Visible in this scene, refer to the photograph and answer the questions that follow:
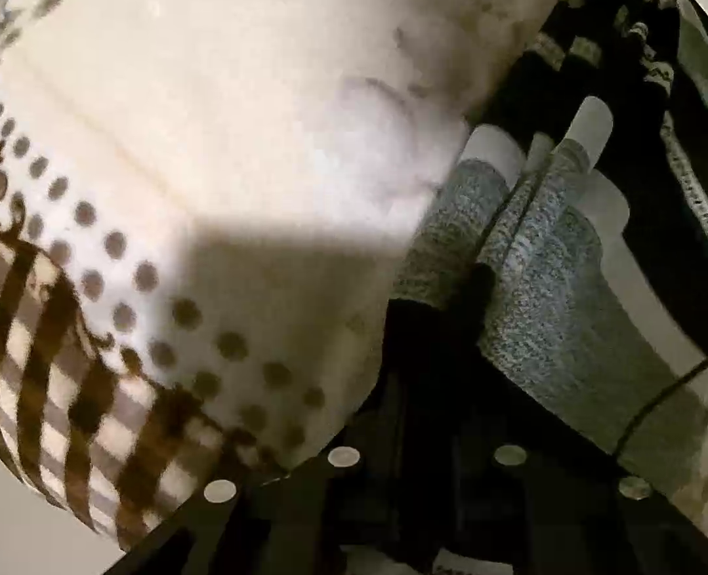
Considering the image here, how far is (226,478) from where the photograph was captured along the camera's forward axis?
0.139m

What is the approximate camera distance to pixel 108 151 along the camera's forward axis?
0.138 m

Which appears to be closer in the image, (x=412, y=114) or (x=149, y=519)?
(x=149, y=519)

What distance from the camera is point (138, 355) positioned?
13.5 cm

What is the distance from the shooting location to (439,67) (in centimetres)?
17.9

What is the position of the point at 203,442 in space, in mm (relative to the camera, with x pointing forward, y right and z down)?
(138, -59, 58)

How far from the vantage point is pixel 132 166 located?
0.140 metres

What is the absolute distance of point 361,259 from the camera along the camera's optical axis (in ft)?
0.524

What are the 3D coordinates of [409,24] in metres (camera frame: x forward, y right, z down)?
(0.178, 0.023, -0.137)

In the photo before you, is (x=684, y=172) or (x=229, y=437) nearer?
(x=229, y=437)

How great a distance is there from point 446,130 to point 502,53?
0.073 metres

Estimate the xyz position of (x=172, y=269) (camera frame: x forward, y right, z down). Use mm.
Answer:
(141, -68, -6)

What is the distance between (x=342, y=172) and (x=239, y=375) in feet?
0.292

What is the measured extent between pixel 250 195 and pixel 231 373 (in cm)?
6.7

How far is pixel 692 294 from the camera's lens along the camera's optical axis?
0.179 meters

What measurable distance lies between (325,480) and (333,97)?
0.150 metres

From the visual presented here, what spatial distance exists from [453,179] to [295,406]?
0.112m

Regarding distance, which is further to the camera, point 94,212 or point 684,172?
point 684,172

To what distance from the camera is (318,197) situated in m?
0.158

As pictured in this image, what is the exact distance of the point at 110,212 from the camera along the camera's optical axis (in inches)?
5.36

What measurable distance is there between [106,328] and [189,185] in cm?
6.3
